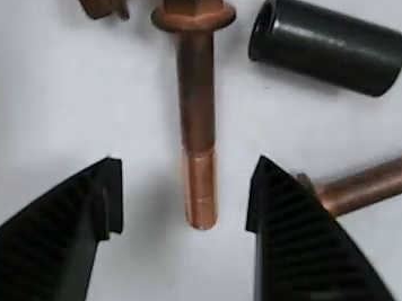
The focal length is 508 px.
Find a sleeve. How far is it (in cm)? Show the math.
Position in the image: (328, 43)
Edge pixels: (254, 23), (401, 69)
Span in pixels = √((401 - 254)² + (69 - 23)²) = 154 px
Actual span ≈ 3.7 cm
Distance = focal length · actual span / span in pixels = 508 · 3.7 / 154 = 12.2 cm
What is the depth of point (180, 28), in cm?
12.4
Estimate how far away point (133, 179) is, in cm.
15.7
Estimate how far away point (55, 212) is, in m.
0.110
